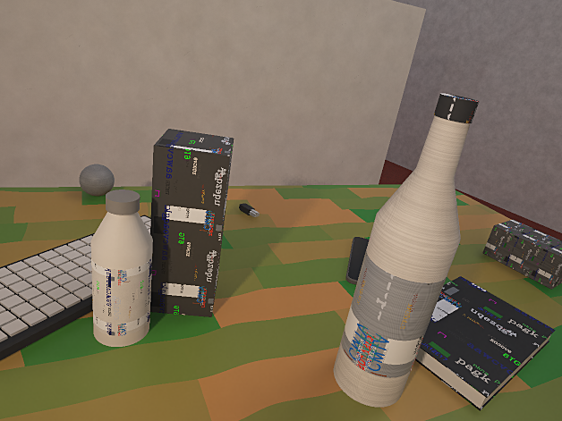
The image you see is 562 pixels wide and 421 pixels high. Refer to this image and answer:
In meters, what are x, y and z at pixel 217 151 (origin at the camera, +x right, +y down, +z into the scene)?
(-0.064, -0.060, 0.411)

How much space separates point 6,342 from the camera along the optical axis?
39.1 centimetres

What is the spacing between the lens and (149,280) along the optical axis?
0.420 metres

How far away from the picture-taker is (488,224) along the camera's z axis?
0.917m

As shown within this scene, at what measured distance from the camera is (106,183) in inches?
28.04

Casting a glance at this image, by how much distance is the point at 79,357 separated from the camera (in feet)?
1.333

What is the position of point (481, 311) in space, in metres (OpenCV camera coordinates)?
(0.277, 0.139, 0.553)

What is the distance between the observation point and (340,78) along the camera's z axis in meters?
1.197

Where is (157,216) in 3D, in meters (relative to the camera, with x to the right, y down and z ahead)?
(-0.130, 0.006, 0.429)

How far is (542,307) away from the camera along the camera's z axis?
0.627 metres

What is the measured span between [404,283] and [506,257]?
499 mm

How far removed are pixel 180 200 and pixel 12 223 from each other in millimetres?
346

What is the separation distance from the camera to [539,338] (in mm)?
517

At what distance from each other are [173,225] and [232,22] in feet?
2.469

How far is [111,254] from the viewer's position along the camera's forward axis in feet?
1.245

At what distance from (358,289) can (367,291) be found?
1.7 cm

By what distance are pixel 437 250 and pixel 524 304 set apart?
405 mm

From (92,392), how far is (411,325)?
0.294 m
